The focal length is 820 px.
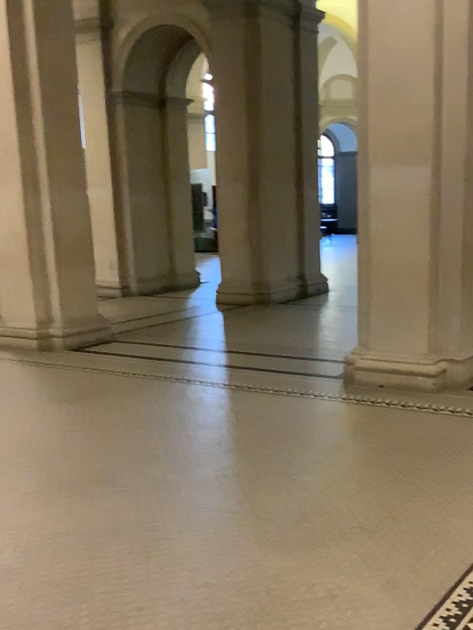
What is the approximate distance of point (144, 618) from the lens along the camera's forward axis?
294 centimetres

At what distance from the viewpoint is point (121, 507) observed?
13.3 feet

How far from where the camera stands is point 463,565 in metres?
3.25

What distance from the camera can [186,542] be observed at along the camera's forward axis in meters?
3.61

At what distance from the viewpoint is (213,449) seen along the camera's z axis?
16.1 feet

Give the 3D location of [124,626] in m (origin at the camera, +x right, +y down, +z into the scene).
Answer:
(-0.40, 1.12, 2.89)

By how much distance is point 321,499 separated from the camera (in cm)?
405

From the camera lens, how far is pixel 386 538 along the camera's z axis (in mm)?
3555

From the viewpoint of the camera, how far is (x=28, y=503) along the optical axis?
416 centimetres

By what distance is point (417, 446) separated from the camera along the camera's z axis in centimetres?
481
